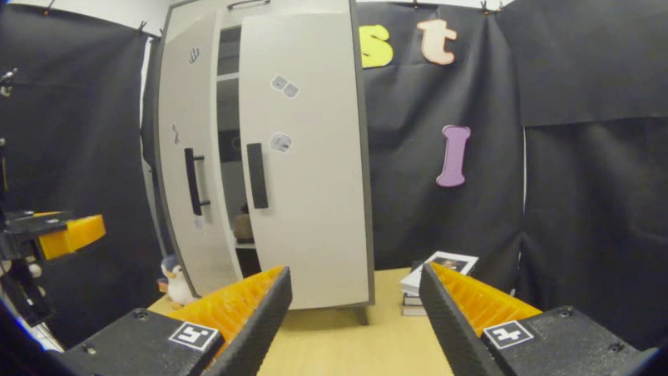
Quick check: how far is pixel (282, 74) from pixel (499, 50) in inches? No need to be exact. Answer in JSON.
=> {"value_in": 44}
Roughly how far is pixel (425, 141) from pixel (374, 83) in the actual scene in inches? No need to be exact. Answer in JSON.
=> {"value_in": 14}
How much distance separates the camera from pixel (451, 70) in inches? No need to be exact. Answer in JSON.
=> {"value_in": 41}
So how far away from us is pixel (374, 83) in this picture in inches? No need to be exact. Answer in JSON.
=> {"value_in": 42}
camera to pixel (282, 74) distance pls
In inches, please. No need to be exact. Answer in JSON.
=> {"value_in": 19}
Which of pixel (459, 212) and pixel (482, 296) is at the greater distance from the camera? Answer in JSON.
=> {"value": "pixel (459, 212)"}
